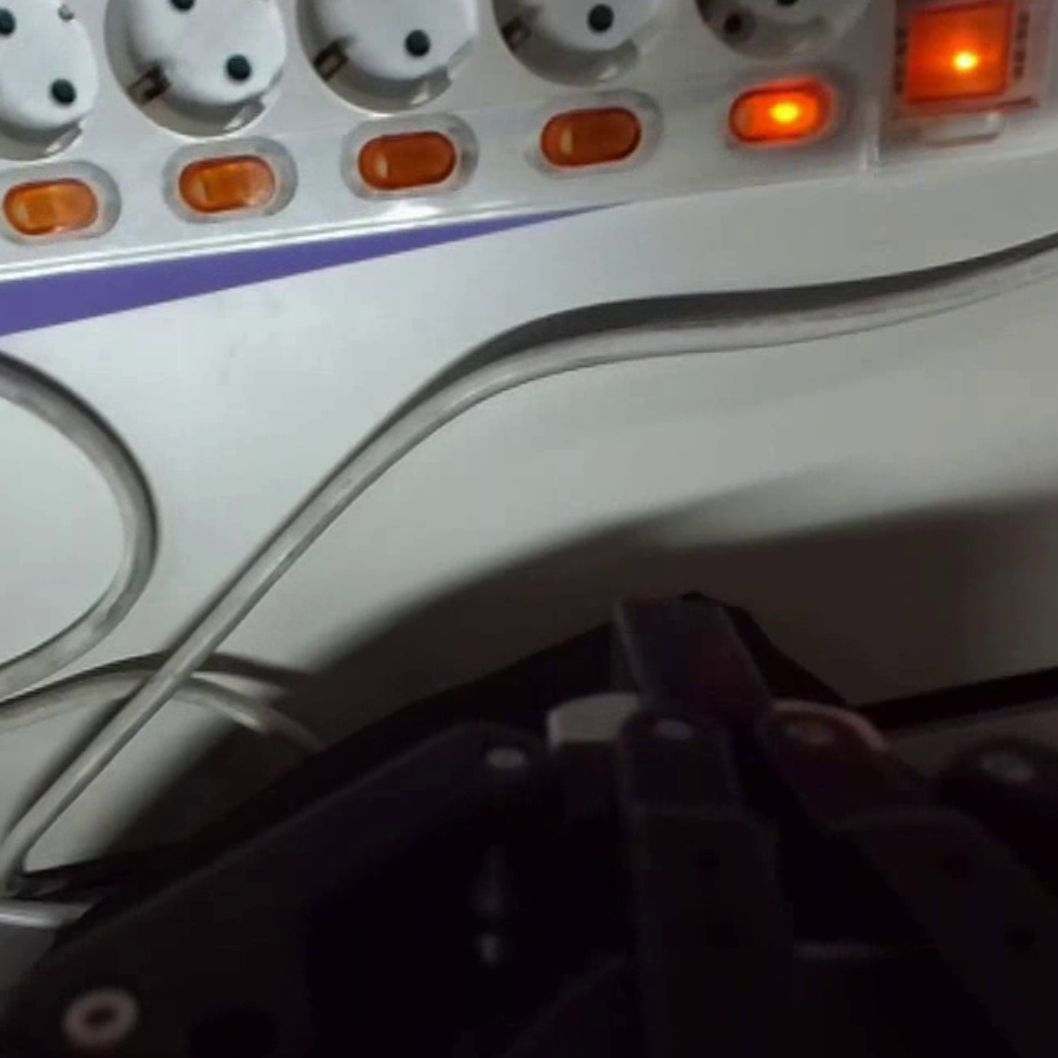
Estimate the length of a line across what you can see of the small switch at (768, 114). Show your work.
Real span: about 2.2 cm
Endpoints: (729, 119), (832, 108)
Span in pixels = sqrt((832 - 729)^2 + (119 - 108)^2) = 104 px
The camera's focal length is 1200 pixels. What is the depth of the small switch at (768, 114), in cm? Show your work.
Depth = focal length * real span / span in pixels = 1200 * 2.2 / 104 = 25.4 cm
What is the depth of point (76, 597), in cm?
36.5
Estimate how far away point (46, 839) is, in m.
0.411
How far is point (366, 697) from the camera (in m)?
0.383
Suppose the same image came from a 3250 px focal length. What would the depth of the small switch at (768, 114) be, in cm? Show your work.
Depth = focal length * real span / span in pixels = 3250 * 2.2 / 104 = 68.8 cm
